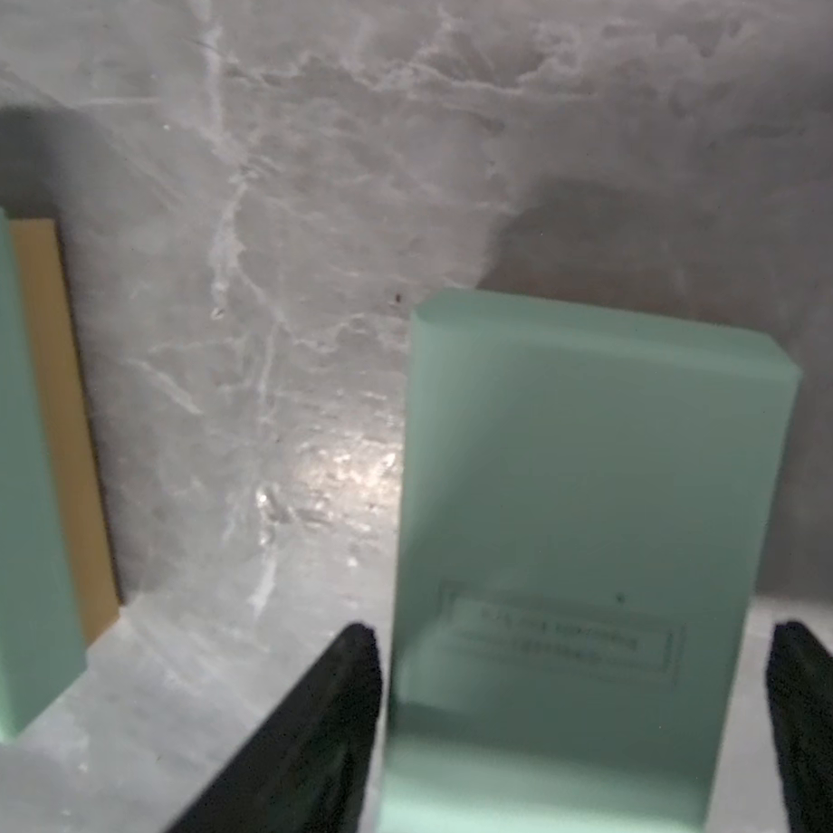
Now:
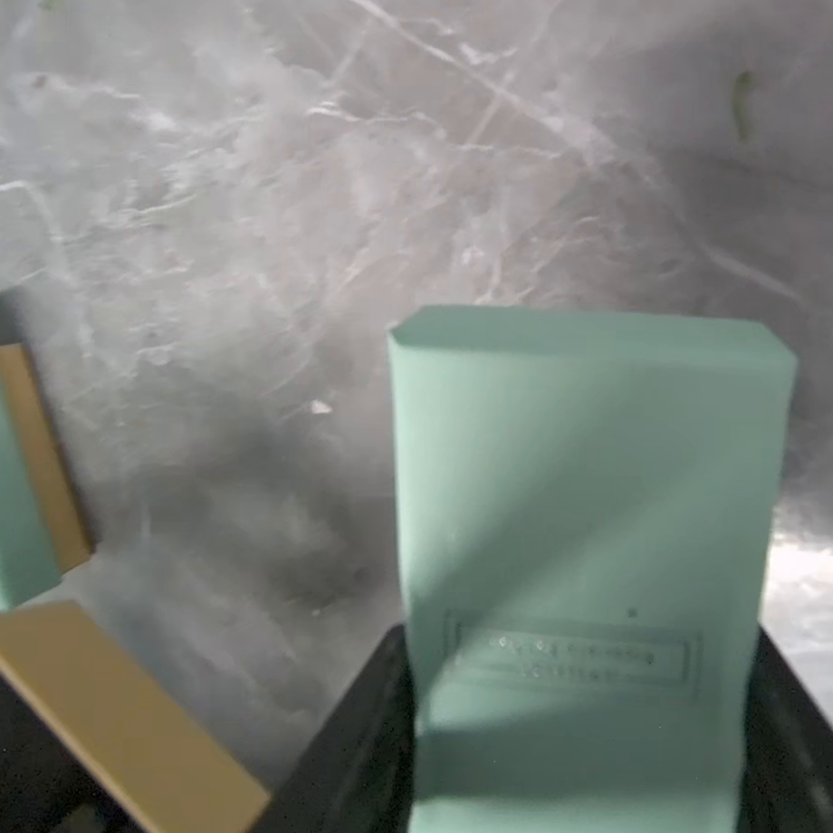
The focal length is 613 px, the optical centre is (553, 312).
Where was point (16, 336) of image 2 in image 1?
[47, 205]
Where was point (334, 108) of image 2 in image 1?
out of view
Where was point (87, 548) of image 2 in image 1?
[117, 599]
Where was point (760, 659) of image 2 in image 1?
on the gripper
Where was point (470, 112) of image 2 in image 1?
out of view
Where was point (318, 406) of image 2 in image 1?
hidden
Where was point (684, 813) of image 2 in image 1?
moved
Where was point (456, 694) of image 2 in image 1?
moved
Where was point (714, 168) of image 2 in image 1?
out of view
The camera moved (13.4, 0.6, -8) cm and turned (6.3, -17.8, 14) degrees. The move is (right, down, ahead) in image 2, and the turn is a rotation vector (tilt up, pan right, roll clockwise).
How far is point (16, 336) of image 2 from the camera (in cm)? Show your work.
Match in image 1: (47, 205)
Lens distortion: small
Corrected for the turn = (47, 205) rotated by (-6.3, 17.8, -14) degrees = (307, 368)
Shift in x = 307 − 16 = 291 px
Pixels from centre = 307 − 553 = -246 px
Depth = (focal length × move right − pixels from centre × move ahead) / shift = (613 × 13.4 − (-246) × (-8)) / 291 = (8214.2 − 1968) / 291 = 6246.2 / 291 = 21.5 cm
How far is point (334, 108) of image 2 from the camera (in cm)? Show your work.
Match in image 1: out of view, so can't triangulate
Estimated depth ≈ 15.7 cm
